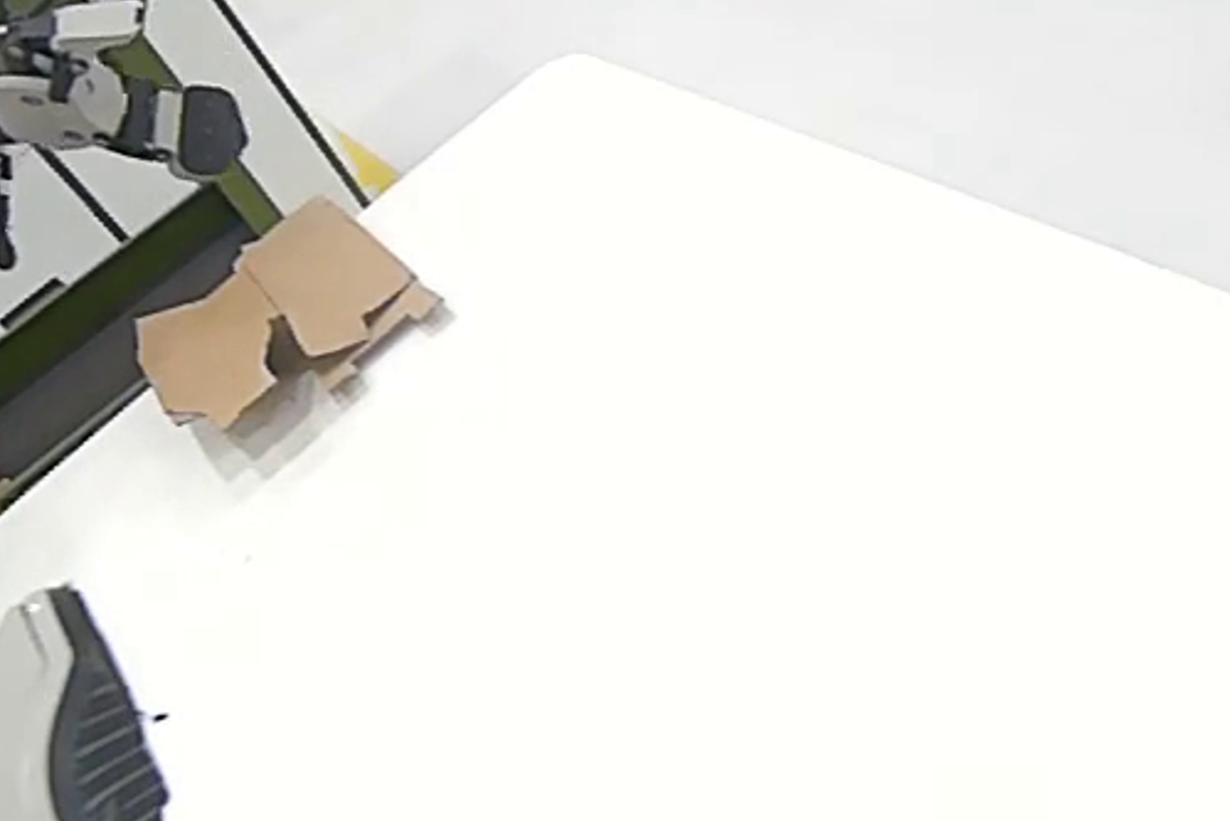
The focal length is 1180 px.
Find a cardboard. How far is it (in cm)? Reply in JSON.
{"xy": [319, 292], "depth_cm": 64.9}
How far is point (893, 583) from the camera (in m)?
0.400
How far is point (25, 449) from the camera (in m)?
1.094
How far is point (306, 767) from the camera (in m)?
0.463
